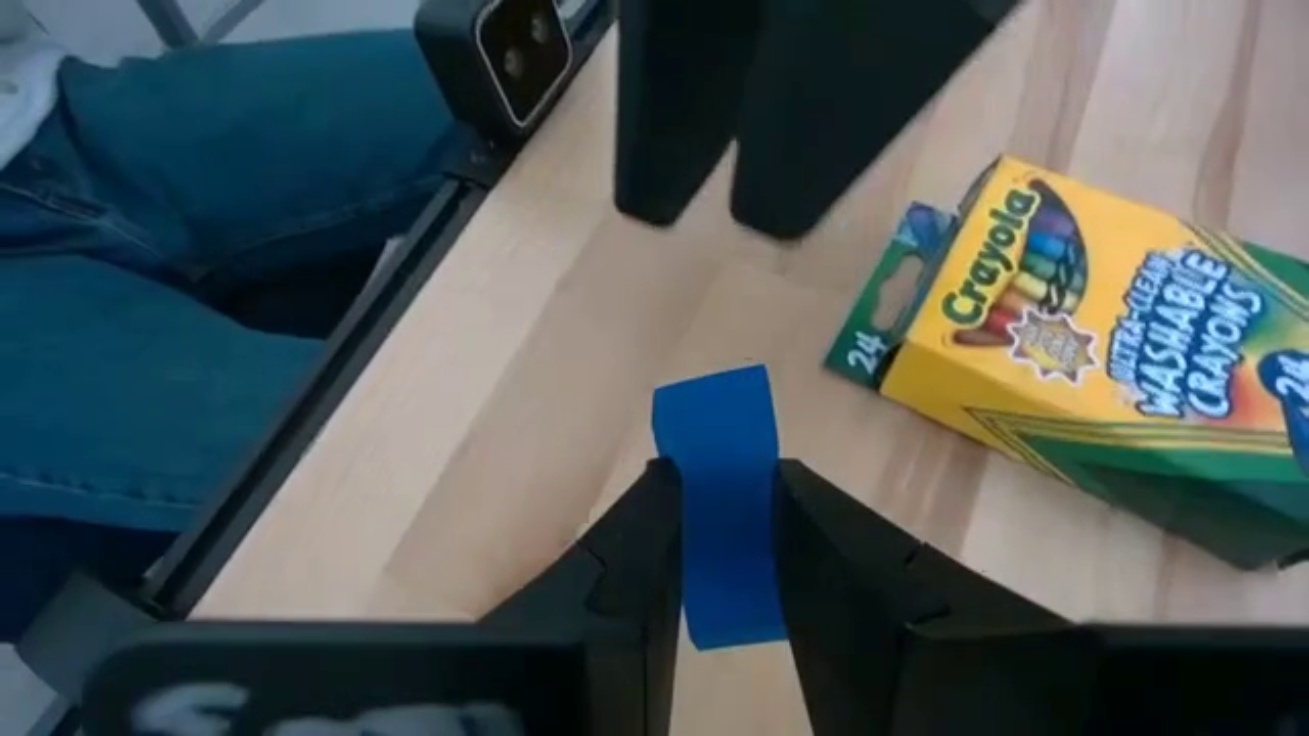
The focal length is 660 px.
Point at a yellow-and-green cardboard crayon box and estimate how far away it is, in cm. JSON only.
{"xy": [1097, 338], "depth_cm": 16.3}
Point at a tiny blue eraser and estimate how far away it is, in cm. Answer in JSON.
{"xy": [716, 422], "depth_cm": 10.6}
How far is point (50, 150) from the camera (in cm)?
50.0
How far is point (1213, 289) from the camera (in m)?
0.166
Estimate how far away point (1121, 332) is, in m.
0.163
